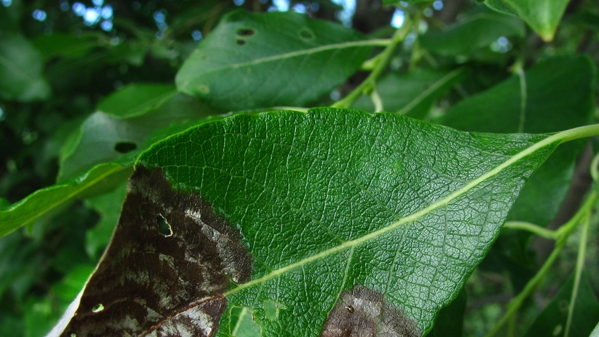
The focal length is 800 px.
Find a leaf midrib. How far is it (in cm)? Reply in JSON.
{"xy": [398, 222], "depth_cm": 10.0}
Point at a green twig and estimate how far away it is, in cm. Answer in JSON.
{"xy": [379, 63], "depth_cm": 16.1}
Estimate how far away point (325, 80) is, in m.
0.162
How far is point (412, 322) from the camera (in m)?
0.097
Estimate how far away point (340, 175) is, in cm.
10.1
